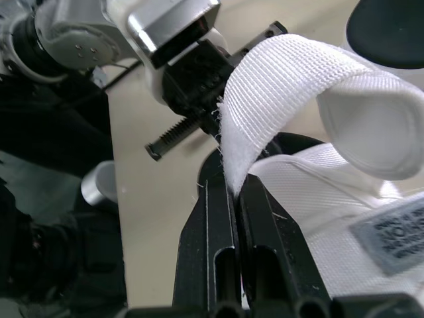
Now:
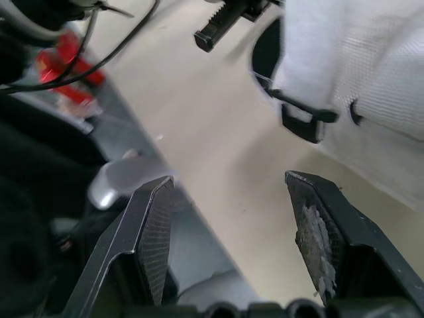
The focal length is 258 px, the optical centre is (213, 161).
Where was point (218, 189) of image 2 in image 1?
[144, 266]
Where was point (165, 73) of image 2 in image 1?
[148, 129]
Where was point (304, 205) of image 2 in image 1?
on the gripper
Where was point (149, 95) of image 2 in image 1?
[130, 144]
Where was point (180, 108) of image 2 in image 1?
[146, 172]
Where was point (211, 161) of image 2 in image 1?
[148, 237]
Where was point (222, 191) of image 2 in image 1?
[146, 270]
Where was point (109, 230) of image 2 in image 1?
on the gripper
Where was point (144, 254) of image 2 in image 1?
on the gripper
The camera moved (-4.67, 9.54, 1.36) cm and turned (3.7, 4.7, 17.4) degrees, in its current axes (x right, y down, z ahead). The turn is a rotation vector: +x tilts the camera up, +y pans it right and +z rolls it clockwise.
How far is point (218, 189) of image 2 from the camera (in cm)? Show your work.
In image 1: (144, 266)
Lens distortion: small
With the camera's turn undone = (144, 266) rotated by (-3.7, -4.7, -17.4) degrees = (158, 308)
Parallax in y = 308 - 189 = 119 px
Pixels from centre = 308 - 161 = 147 px
Depth = (focal length · move down - pixels from centre · move ahead) / parallax = (258 · 9.54 - 147 · 1.36) / 119 = (2461.32 - 199.92) / 119 = 2261.4 / 119 = 19.0 cm
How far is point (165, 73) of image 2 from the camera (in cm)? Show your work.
In image 1: (148, 129)
Lens distortion: small
With the camera's turn undone = (148, 129) rotated by (-3.7, -4.7, -17.4) degrees = (121, 170)
Parallax in y = 170 - 73 = 97 px
Pixels from centre = 170 - 161 = 9 px
Depth = (focal length · move down - pixels from centre · move ahead) / parallax = (258 · 9.54 - 9 · 1.36) / 97 = (2461.32 - 12.24) / 97 = 2449.08 / 97 = 25.2 cm
